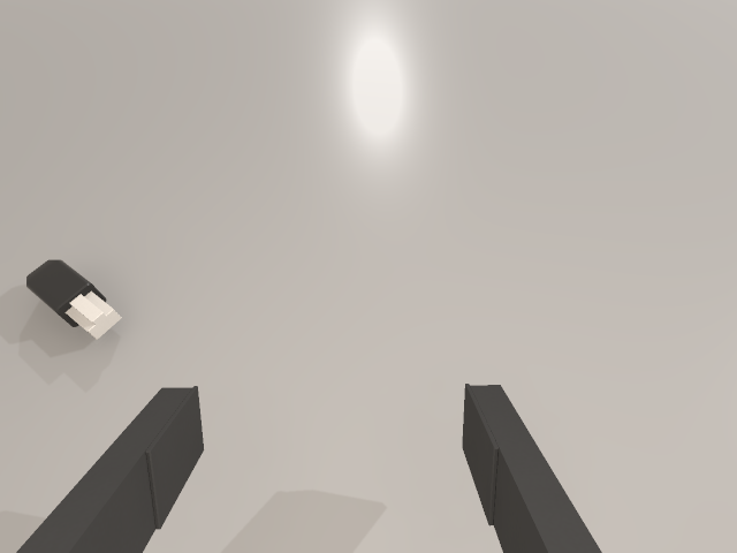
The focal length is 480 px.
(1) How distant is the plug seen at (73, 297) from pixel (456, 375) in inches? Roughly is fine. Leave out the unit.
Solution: 6
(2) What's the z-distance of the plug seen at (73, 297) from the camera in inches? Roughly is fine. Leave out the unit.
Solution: 7
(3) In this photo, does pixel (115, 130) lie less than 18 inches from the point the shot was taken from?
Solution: Yep.
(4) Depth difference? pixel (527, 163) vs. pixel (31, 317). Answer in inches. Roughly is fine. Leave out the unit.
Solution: 1
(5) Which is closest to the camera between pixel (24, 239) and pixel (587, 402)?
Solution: pixel (587, 402)
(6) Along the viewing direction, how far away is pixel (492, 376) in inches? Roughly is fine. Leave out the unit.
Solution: 6
